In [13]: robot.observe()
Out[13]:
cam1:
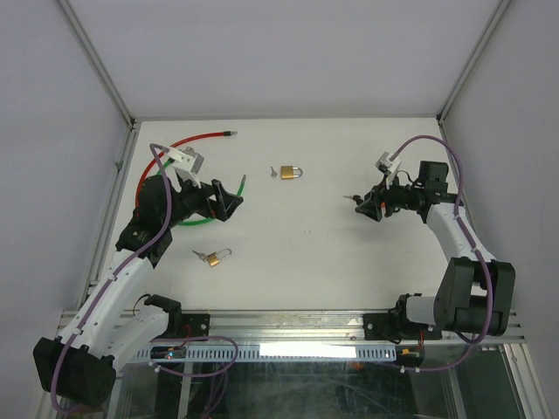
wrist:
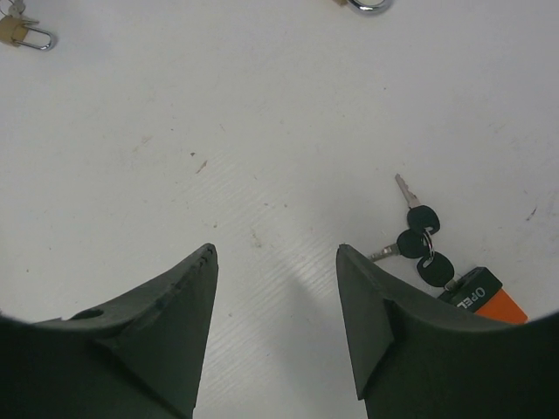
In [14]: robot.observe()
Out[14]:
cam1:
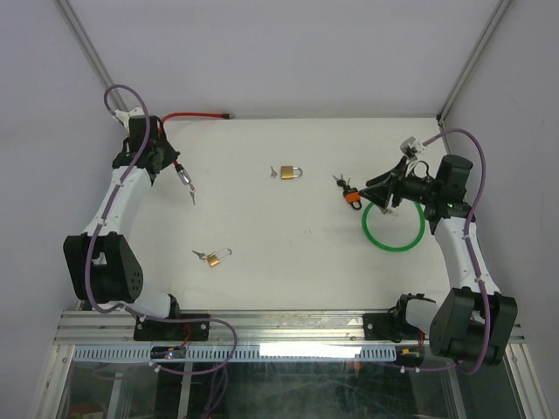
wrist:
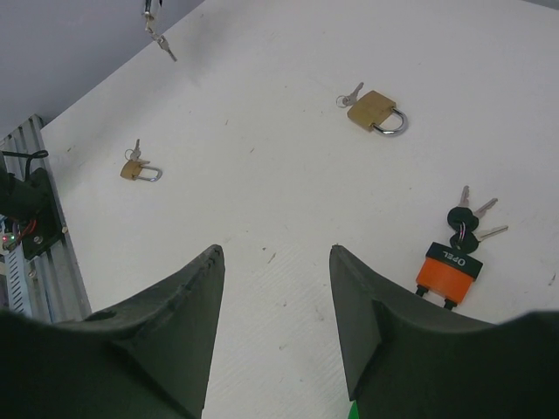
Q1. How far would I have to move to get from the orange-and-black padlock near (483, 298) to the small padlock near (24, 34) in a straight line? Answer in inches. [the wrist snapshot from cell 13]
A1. 20.7 inches.

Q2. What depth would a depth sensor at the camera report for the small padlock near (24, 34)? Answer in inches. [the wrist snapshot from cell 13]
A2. 15.2 inches.

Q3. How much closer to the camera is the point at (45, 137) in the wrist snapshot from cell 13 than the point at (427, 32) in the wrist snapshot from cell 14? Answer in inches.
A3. 4.9 inches.

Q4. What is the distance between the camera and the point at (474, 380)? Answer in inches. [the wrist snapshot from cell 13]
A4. 2.0 inches.

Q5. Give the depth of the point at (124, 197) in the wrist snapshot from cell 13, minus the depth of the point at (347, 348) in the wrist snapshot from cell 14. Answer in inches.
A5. 8.0 inches.

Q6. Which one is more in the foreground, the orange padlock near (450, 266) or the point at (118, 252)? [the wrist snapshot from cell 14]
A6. The orange padlock near (450, 266).

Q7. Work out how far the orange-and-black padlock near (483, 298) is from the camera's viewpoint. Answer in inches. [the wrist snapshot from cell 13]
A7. 8.6 inches.

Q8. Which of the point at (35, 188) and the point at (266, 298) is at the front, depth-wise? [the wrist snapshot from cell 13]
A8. The point at (266, 298).

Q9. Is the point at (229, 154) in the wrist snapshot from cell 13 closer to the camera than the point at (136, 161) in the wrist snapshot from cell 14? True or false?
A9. True.

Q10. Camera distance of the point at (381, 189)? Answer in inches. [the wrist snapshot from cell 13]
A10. 10.7 inches.

